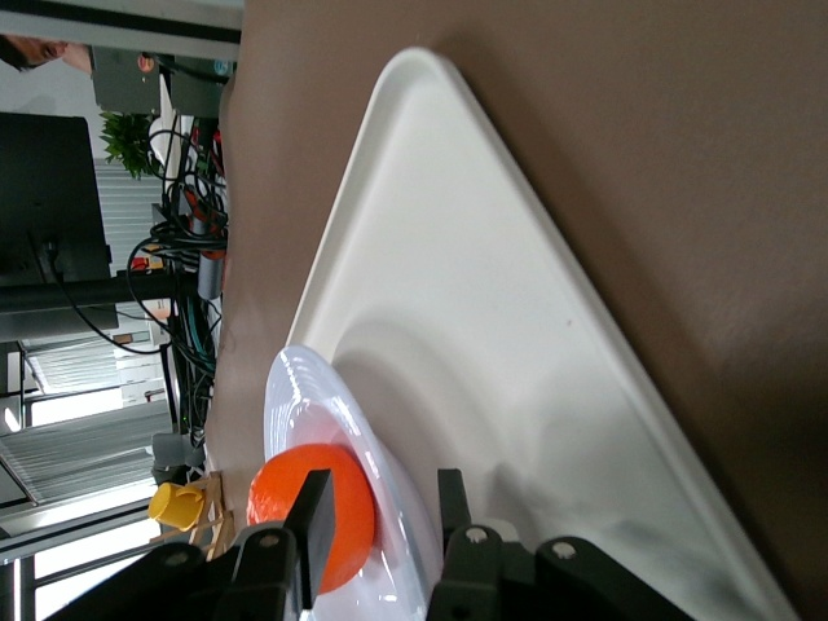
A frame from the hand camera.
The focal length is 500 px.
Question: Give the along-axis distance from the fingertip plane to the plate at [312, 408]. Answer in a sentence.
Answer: In the pointing direction, the distance still to close between the jaws and the plate at [312, 408] is 9.5 centimetres.

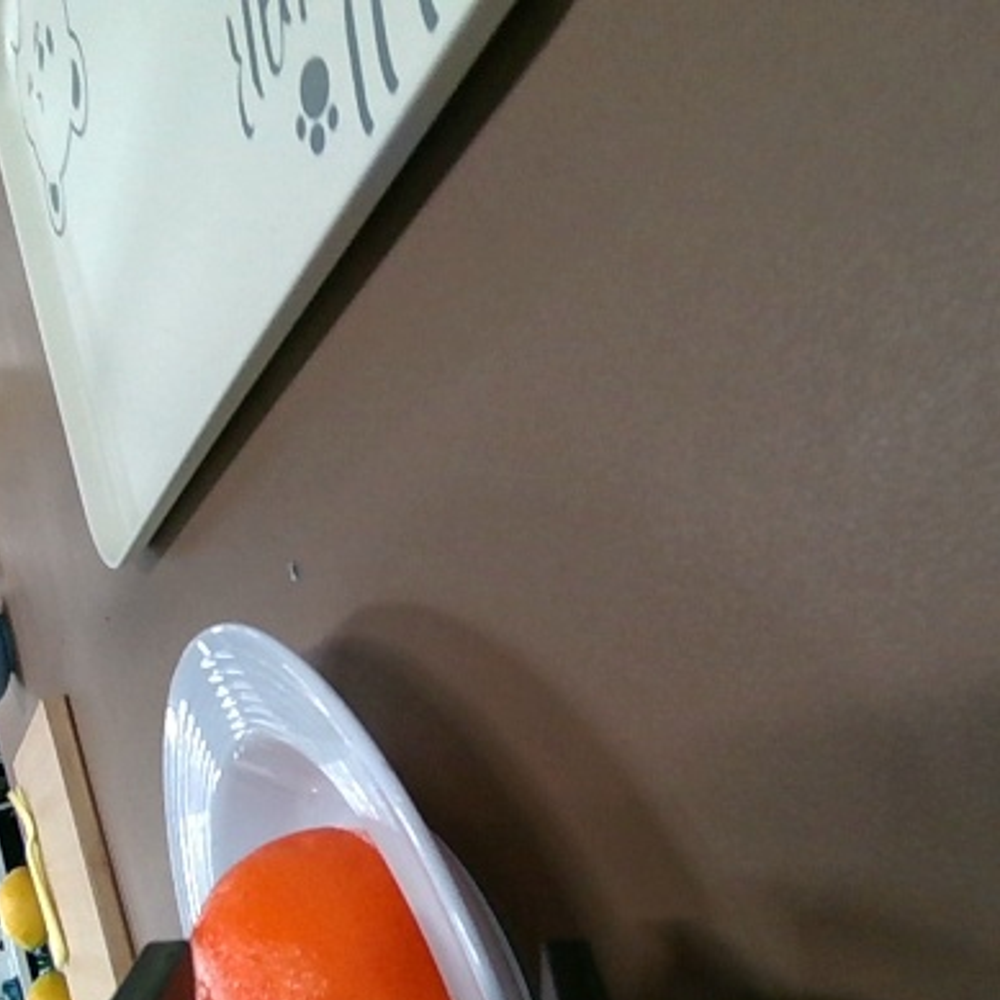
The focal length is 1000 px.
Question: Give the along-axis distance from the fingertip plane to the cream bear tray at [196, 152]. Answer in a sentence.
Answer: In the pointing direction, the distance still to close between the jaws and the cream bear tray at [196, 152] is 14.2 centimetres.

